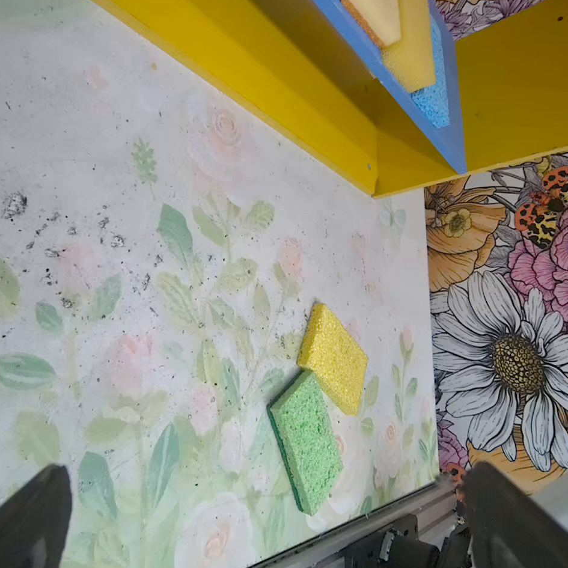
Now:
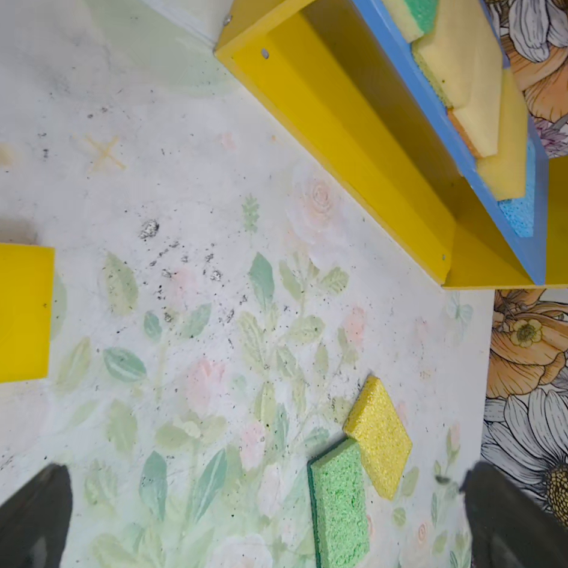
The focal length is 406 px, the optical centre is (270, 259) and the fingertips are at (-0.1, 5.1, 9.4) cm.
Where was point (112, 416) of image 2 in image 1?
[21, 431]
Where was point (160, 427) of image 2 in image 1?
[88, 425]
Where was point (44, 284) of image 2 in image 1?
out of view
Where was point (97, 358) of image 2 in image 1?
out of view
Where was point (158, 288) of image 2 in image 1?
[46, 273]
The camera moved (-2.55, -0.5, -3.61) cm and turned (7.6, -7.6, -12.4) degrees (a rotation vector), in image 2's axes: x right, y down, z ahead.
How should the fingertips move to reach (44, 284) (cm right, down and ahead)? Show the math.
Same point in image 1: out of view, so can't triangulate
Estimated depth ≈ 23.4 cm
Right of the camera = (x − centre x) × depth / focal length = (44 − 270) × 23.4 / 406 = -13.0 cm
Down from the camera = (y − centre y) × depth / focal length = (284 − 259) × 23.4 / 406 = 1.4 cm
From the fingertips = (right, down, depth) − fingertips = (-13.0, 1.4, 23.4) − (-0.1, 5.1, 9.4) = (-12.9, -3.7, 14.0) cm
Would closing now pinch that exact spot? no
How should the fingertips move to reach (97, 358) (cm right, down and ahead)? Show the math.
Same point in image 1: out of view, so can't triangulate
Estimated depth ≈ 27.7 cm
Right of the camera ≈ -11.8 cm
Down from the camera ≈ 6.4 cm
From the fingertips = (right, down, depth) − fingertips = (-11.8, 6.4, 27.7) − (-0.1, 5.1, 9.4) = (-11.7, 1.3, 18.3) cm
Would closing now pinch that exact spot? no
